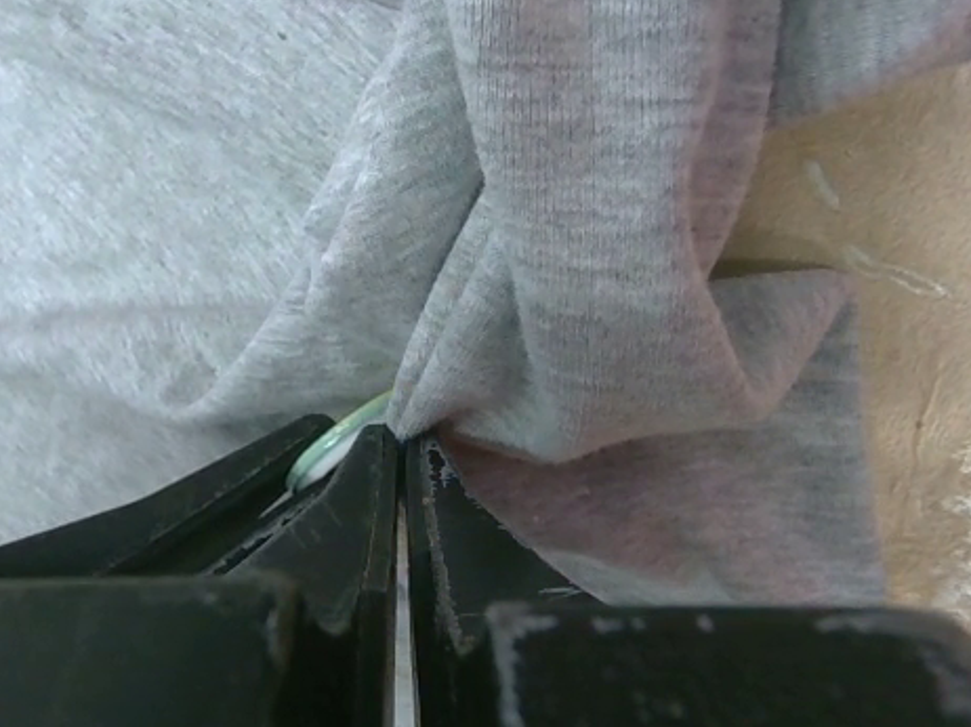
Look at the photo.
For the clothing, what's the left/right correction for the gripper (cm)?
right 1.0
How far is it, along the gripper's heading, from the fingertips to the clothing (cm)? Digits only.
0.8
